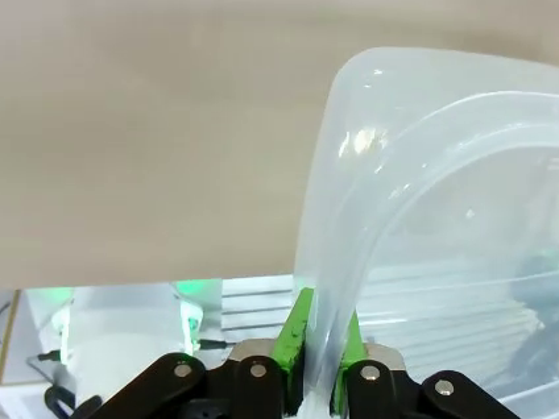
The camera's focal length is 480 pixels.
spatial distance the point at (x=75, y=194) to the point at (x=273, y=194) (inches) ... 6.0
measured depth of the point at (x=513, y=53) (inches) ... 14.4
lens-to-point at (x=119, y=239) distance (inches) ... 14.3
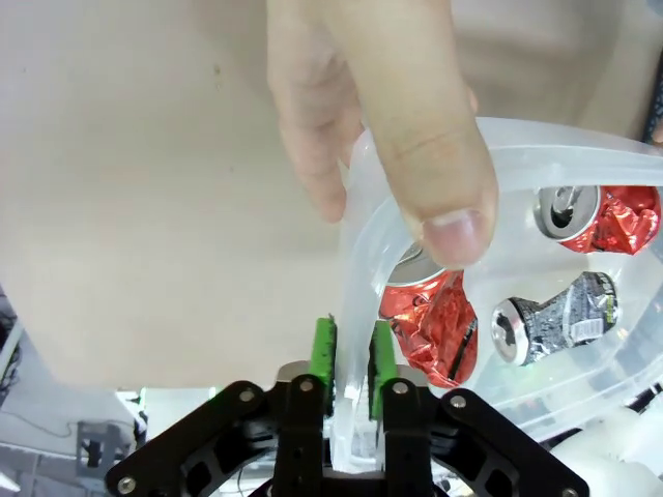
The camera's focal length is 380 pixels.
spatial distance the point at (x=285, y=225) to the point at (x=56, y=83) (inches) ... 10.5
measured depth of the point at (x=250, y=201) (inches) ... 13.9
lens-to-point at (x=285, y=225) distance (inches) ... 14.7
